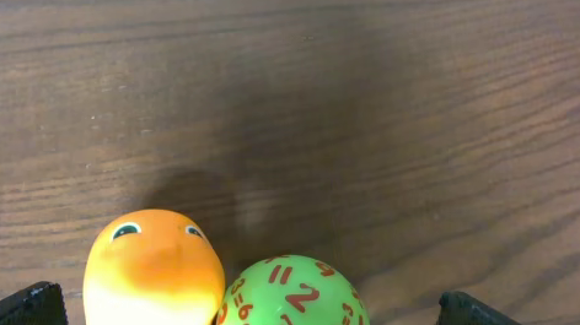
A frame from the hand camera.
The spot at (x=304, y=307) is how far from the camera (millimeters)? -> 149 mm
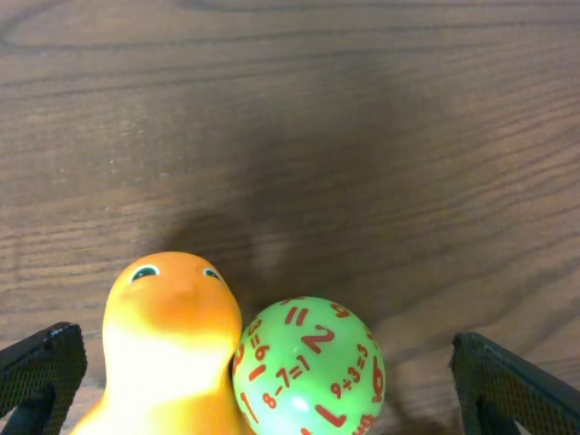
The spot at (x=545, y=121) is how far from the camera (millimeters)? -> 250 mm
